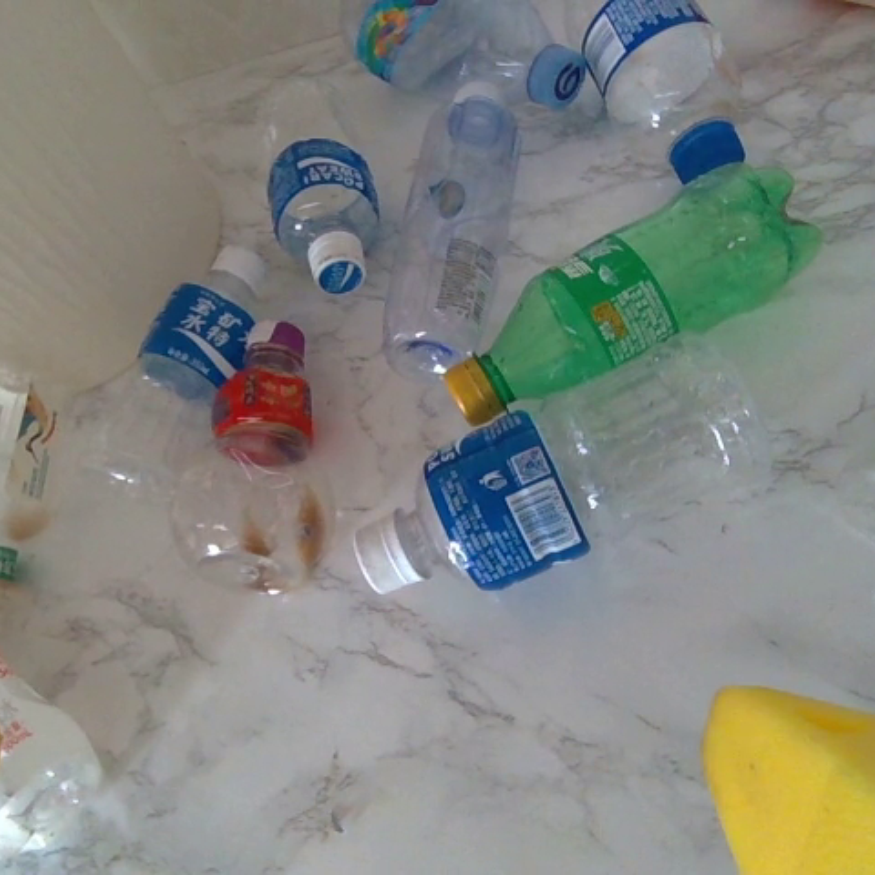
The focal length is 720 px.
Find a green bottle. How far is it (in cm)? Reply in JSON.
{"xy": [704, 259], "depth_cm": 28.6}
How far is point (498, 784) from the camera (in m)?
0.278
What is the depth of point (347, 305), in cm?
43.2
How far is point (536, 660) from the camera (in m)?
0.294
